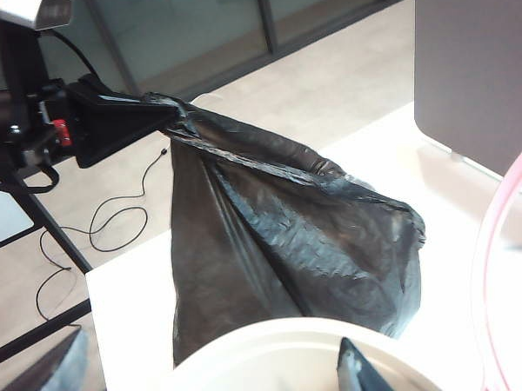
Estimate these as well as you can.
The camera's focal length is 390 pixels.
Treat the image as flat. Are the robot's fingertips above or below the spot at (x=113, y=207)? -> In the image, the robot's fingertips are below the spot at (x=113, y=207).
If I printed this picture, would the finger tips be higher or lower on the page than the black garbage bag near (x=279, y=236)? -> The finger tips are lower in the picture.
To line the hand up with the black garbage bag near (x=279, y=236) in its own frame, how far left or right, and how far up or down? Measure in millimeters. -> Move 32 millimeters right and 138 millimeters down.
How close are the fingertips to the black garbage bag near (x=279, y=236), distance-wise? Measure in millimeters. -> It's 249 millimeters.
